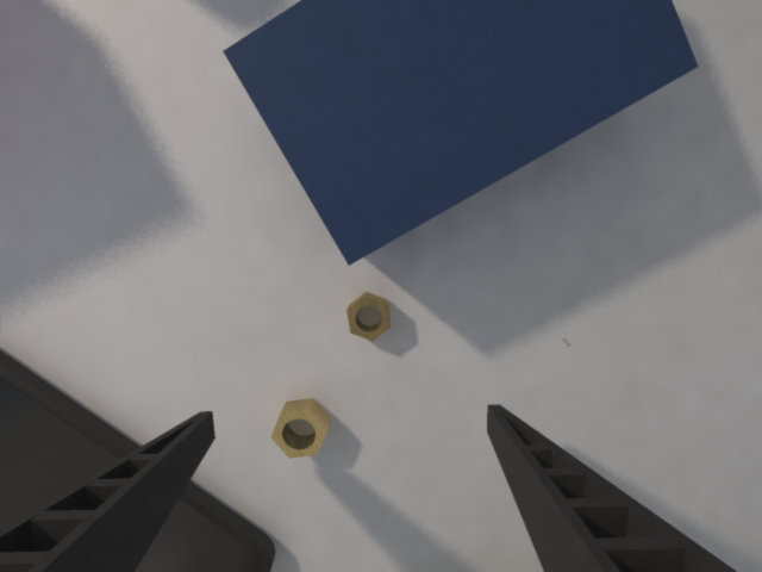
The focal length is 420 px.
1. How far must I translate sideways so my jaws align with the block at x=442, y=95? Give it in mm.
22 to the right
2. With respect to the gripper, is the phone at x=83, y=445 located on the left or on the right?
left
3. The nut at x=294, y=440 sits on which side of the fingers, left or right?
left
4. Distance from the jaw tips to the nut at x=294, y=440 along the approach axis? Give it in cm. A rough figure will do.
2
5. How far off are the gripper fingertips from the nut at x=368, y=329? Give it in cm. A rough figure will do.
3
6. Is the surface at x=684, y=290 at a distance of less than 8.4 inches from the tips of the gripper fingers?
yes
